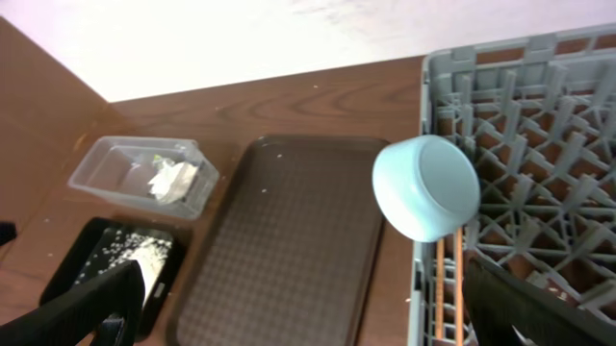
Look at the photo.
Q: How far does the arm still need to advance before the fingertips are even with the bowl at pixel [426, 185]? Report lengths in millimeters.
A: 195 mm
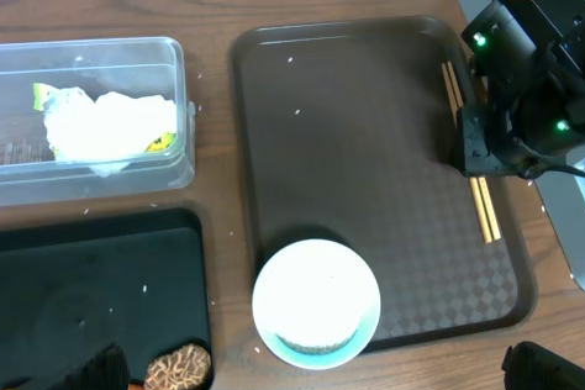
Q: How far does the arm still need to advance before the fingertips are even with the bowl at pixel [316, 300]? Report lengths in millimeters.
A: 264 mm
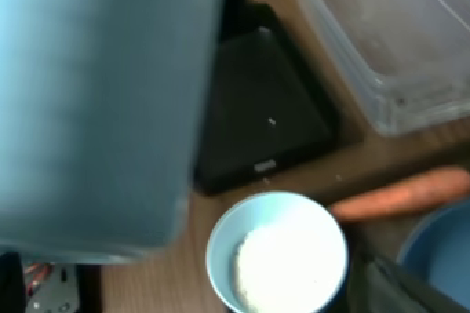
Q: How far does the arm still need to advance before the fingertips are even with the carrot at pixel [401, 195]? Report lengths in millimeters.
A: 274 mm
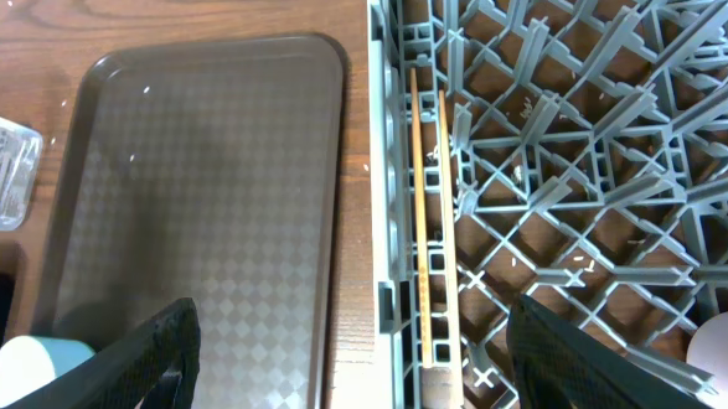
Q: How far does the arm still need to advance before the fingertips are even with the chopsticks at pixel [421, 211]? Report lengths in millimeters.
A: 211 mm
